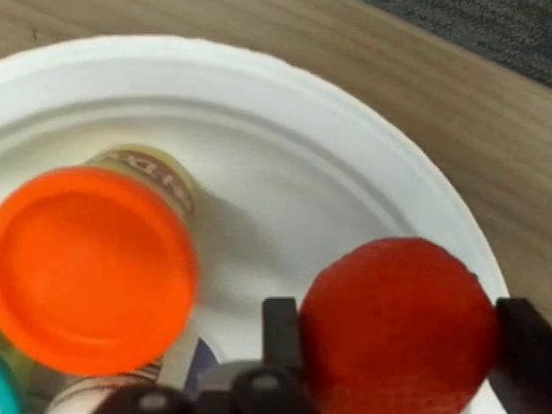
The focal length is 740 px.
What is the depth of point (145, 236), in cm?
16.5
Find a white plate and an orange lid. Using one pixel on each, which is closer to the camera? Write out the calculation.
White plate: at (321, 183), depth: about 20.7 cm
Orange lid: at (88, 264), depth: about 16.8 cm
Compare the depths: 16.8 < 20.7
Answer: orange lid
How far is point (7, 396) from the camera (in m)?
0.185
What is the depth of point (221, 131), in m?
0.202
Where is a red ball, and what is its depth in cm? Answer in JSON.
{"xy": [397, 309], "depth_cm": 14.9}
